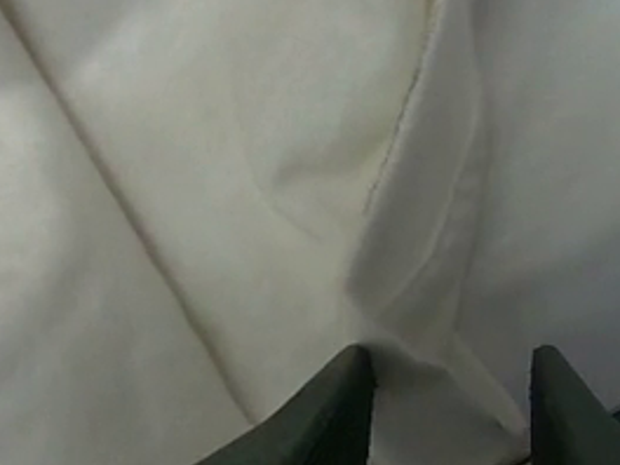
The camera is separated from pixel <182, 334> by 6.5 in.
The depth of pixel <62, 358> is 6.3 in.
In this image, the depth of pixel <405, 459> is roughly 6.3 in.
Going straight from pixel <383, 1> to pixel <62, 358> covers 3.1 in.
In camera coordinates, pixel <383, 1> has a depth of 5.4 in.
